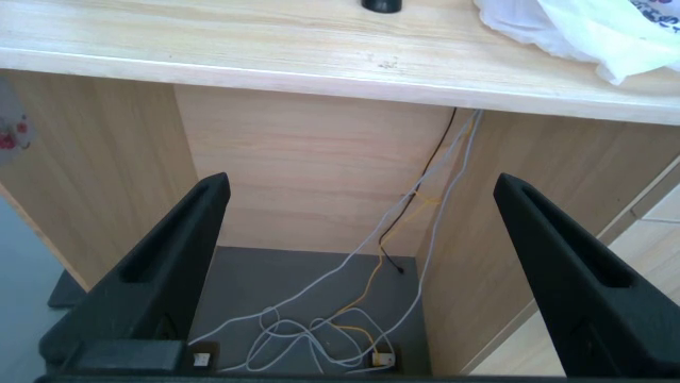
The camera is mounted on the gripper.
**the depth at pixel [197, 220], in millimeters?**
Roughly 103mm from the viewpoint.

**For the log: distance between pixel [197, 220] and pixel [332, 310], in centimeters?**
It comes to 111.8cm.

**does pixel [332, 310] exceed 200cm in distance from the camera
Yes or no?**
no

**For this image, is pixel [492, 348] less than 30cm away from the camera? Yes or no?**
no

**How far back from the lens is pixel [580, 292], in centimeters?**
I'd say 8.7cm.

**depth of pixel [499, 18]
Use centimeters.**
Around 40.7cm.

